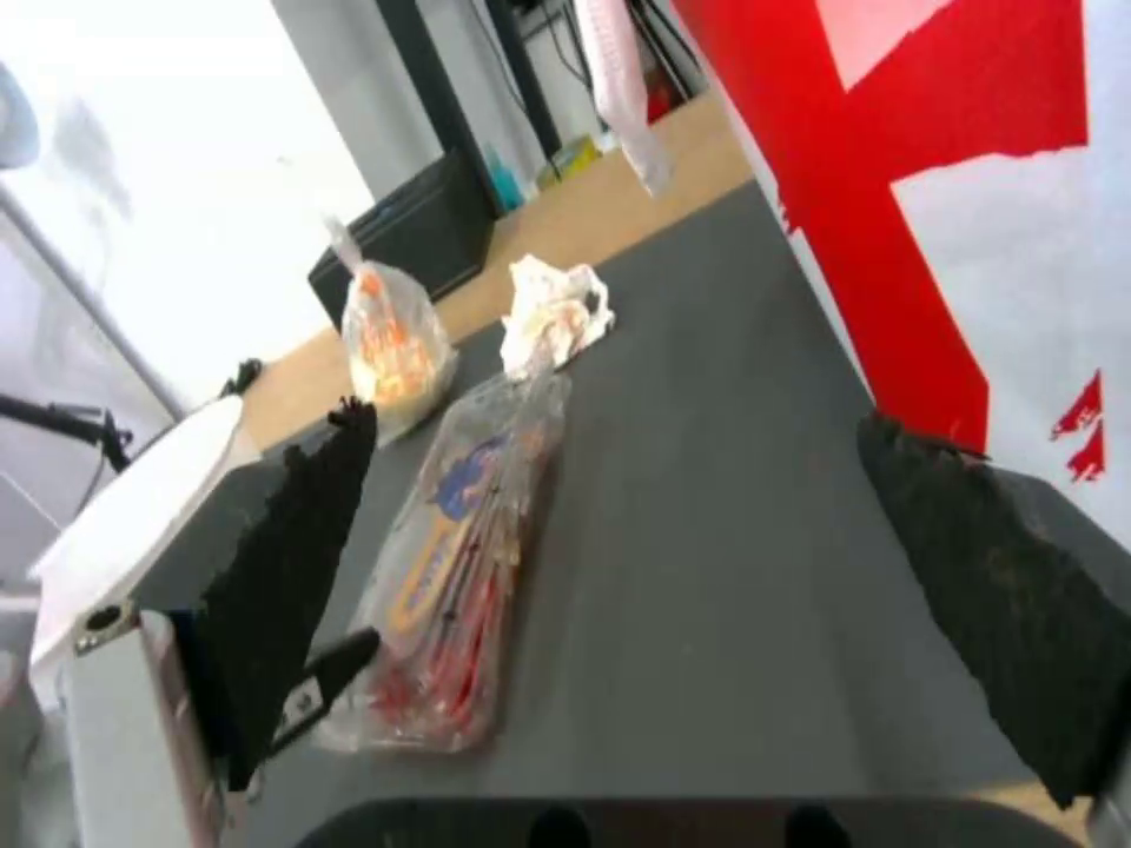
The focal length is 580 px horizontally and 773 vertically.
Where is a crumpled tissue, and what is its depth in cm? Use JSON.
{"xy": [551, 311], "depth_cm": 45.9}
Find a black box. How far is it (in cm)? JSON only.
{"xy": [412, 237], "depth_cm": 68.9}
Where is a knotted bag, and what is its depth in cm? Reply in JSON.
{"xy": [389, 343], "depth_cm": 49.6}
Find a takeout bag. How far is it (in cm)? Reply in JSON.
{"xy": [919, 177], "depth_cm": 14.1}
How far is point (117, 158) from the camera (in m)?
0.867
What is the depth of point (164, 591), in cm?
7.7
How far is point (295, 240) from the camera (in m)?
0.903
